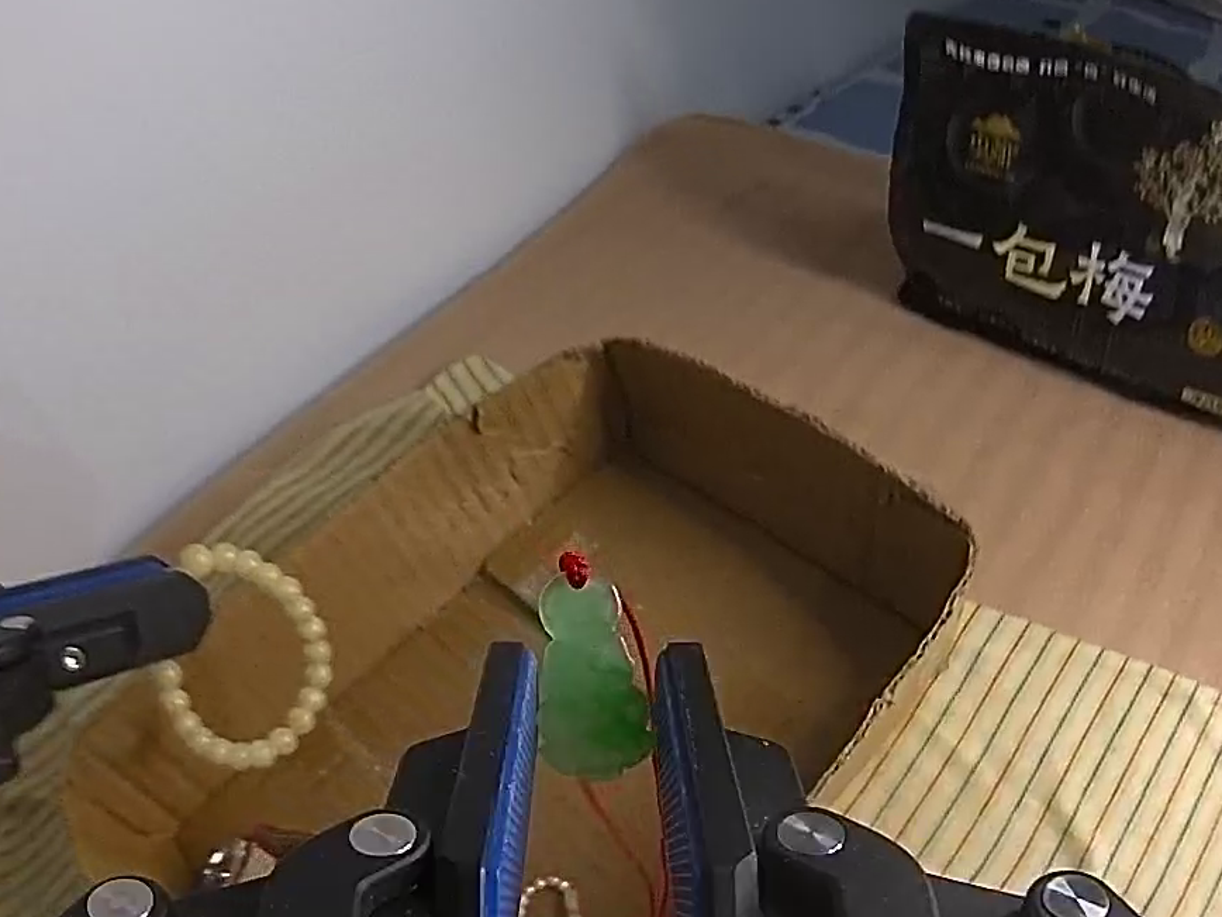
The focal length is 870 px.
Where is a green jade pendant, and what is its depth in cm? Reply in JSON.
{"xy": [593, 713], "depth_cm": 11.9}
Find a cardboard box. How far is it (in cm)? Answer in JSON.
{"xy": [741, 528], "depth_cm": 31.6}
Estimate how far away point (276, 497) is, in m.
0.379
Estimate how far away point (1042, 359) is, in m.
0.368
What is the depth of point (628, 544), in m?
0.321
